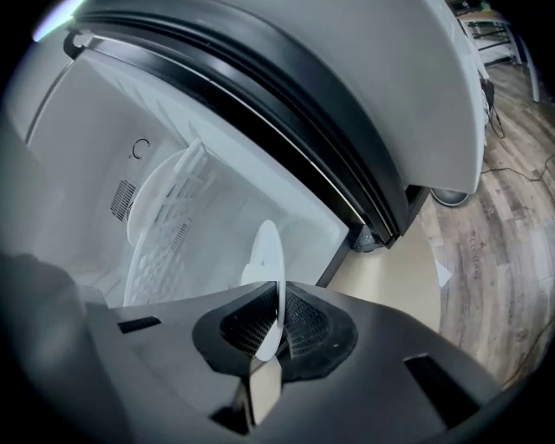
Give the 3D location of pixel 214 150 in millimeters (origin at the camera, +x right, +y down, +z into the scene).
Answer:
(-63, -68, 113)

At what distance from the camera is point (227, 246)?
0.958ft

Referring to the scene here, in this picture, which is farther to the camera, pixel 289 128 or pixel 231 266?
pixel 231 266

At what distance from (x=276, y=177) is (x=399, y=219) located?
0.371 feet

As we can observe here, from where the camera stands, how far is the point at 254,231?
0.31m

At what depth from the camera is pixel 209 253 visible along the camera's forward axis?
28.0 centimetres

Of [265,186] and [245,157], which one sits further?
[265,186]

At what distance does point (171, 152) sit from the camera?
8.24 inches

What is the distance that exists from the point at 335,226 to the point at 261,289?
3.80 inches

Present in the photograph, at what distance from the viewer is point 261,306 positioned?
0.08 m

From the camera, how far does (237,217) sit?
288 mm

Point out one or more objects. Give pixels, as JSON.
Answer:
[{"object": "white plate", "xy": [266, 251]}]

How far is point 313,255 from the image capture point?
150 mm

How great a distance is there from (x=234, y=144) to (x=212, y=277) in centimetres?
31.3

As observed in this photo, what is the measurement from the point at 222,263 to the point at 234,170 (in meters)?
0.24

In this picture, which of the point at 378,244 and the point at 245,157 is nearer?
the point at 245,157

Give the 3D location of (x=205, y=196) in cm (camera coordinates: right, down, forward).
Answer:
(-15.7, -5.0, 25.8)

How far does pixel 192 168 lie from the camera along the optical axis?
0.13 meters
